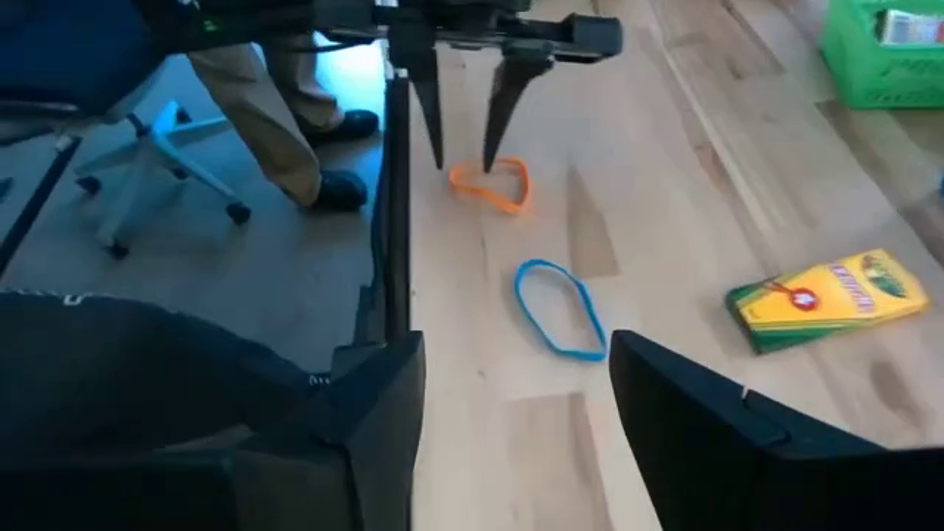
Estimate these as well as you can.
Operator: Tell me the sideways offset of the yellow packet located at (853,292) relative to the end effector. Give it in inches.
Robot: right by 8 inches
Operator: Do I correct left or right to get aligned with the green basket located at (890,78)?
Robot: right
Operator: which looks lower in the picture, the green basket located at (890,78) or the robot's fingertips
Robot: the robot's fingertips
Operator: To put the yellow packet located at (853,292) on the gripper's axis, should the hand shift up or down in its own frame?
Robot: down
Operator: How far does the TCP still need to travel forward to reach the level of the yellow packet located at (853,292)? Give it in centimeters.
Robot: ~14 centimeters
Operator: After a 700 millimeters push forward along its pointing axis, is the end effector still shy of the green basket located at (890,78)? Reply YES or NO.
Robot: NO
